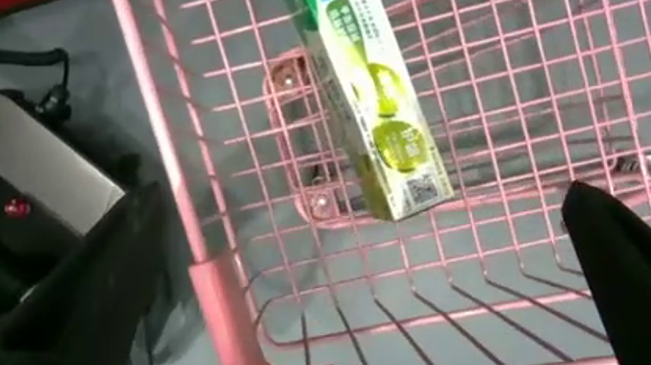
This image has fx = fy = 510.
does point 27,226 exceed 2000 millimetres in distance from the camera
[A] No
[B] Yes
[A]

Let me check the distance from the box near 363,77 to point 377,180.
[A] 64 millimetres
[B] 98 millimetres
[A]

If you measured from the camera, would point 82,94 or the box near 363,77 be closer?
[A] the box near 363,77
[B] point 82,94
[A]

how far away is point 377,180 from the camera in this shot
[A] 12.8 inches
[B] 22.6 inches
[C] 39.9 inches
[A]

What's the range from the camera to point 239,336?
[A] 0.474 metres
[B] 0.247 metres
[B]

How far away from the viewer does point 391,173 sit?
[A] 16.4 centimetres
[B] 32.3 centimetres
[B]

